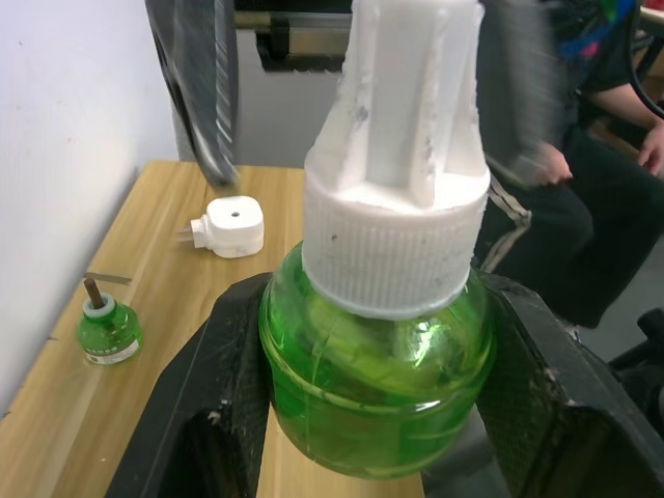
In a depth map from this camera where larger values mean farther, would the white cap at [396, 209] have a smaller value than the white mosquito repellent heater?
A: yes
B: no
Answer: A
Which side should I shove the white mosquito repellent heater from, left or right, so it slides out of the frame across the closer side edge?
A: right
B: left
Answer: A
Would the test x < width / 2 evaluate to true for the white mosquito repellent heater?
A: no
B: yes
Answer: B
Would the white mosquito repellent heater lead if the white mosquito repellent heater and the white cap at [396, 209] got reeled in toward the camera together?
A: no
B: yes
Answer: A
